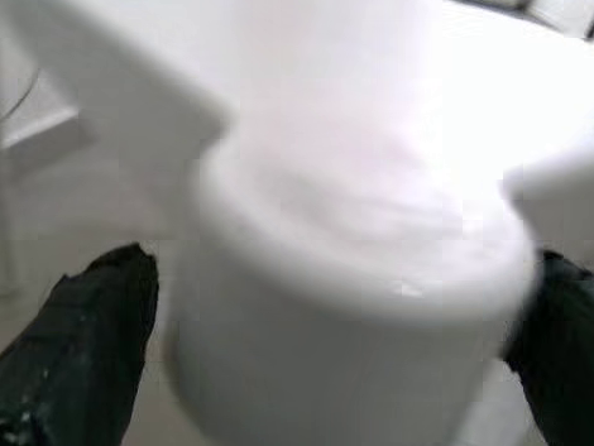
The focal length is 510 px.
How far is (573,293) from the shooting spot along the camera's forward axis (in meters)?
0.079

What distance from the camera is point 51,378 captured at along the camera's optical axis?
0.199 ft

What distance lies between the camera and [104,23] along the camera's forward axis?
0.503 ft

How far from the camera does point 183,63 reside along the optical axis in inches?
4.89

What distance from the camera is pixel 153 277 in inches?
3.79

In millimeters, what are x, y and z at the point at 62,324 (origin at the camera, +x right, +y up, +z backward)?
(-31, -14, -68)

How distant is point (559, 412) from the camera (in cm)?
8.0

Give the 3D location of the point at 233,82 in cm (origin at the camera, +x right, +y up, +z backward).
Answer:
(-1.5, 3.1, -11.6)

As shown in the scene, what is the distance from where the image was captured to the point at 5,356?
0.062 meters

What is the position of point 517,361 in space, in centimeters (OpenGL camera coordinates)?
(3.7, -2.4, -8.9)

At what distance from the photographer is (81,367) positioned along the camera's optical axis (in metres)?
0.066

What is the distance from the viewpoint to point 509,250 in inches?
2.84
